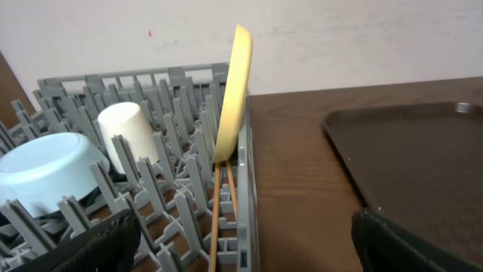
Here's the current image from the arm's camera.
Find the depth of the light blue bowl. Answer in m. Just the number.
0.255
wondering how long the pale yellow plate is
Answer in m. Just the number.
0.152
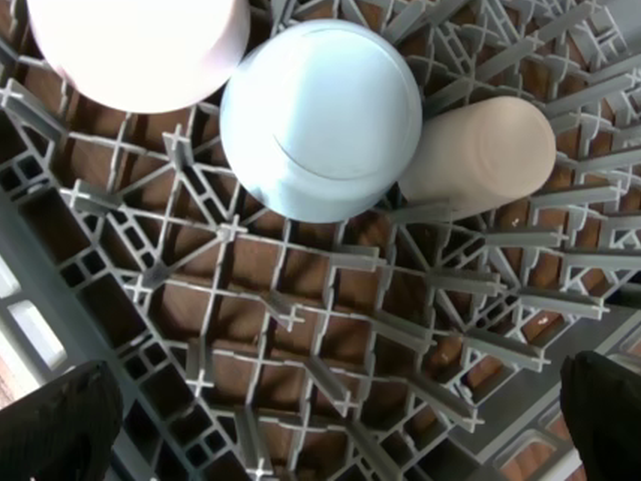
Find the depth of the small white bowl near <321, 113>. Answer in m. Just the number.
0.253
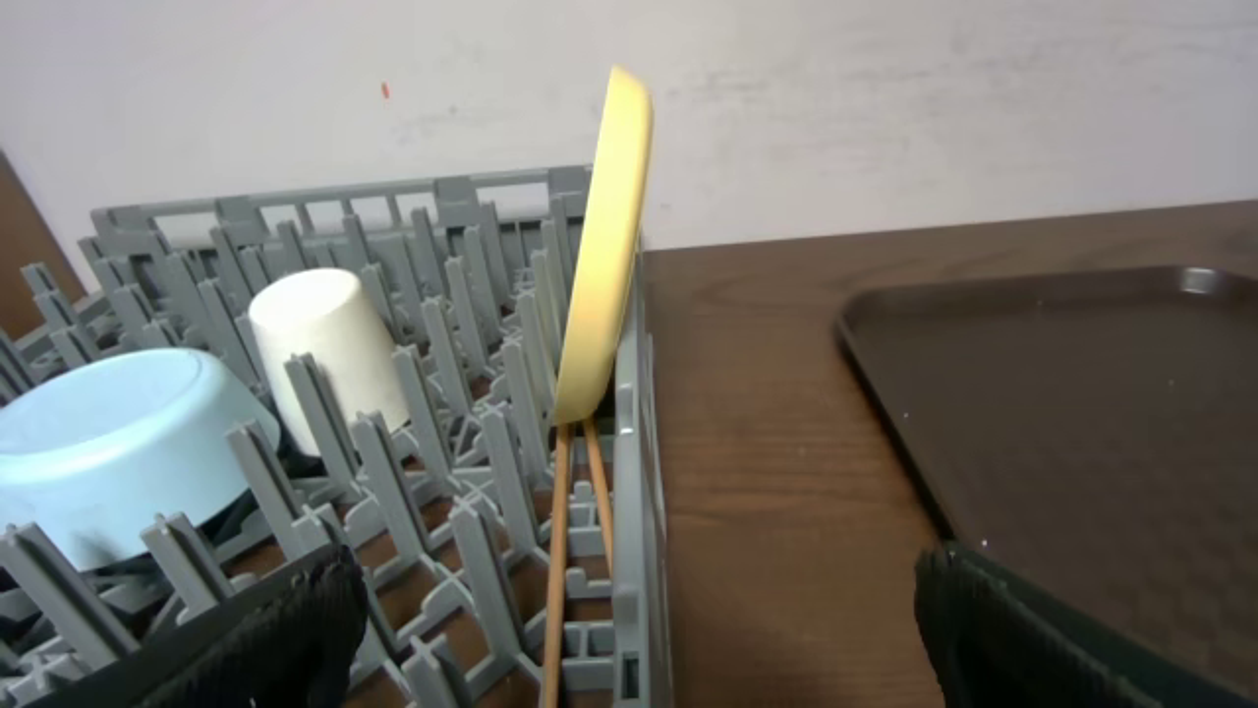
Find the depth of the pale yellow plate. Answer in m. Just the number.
0.253
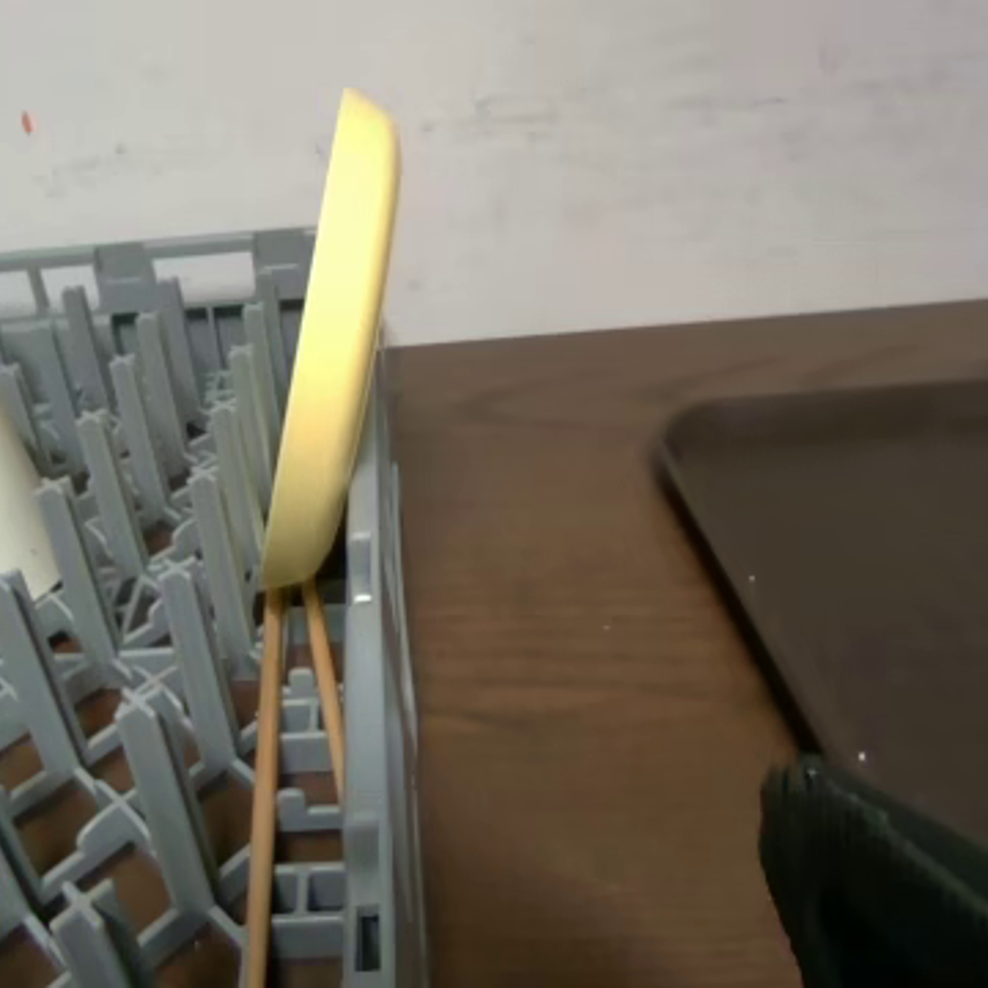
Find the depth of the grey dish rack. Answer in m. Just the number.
0.402
